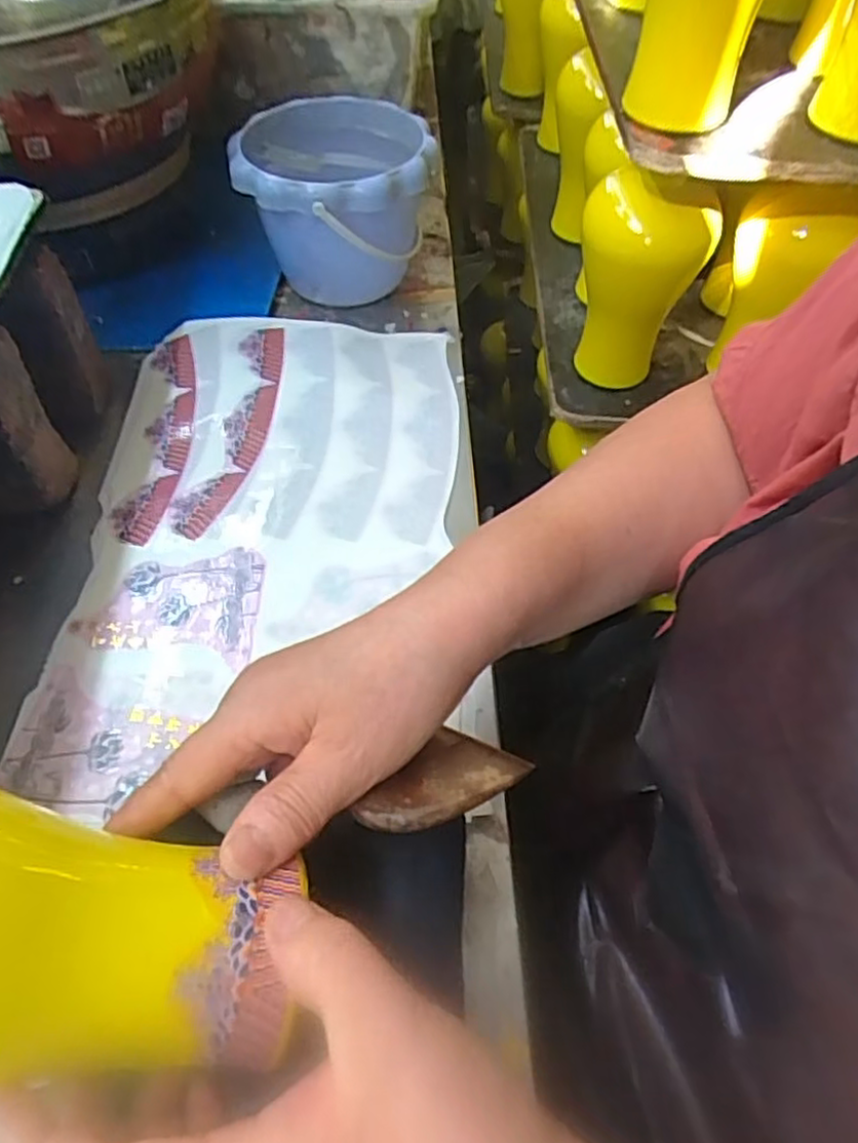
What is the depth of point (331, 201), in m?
0.536
